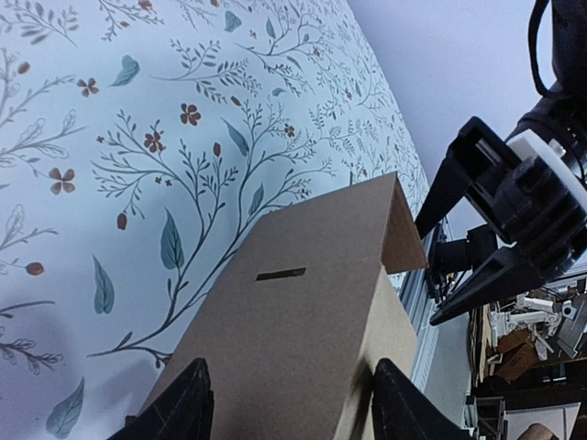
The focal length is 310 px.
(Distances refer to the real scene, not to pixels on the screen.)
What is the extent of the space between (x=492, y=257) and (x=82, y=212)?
0.238 metres

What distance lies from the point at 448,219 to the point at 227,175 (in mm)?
707

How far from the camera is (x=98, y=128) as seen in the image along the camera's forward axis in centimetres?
13.6

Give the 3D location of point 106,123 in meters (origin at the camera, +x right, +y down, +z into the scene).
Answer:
(-0.096, -0.048, 0.140)

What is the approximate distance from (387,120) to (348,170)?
237 mm

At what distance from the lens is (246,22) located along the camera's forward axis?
0.258m

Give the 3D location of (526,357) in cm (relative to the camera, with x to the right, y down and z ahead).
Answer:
(313.8, 191.1, 306.3)

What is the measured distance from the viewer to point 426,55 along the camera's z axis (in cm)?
57.9

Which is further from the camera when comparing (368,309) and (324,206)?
(324,206)

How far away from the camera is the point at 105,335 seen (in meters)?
0.118

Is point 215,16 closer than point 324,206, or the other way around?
point 324,206

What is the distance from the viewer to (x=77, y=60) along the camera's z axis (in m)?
0.128

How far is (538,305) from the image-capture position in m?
1.006

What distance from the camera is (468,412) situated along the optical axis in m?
0.648

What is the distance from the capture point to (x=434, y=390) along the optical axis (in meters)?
0.437

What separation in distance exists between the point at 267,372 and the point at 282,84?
250mm

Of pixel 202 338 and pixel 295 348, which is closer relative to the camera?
pixel 295 348
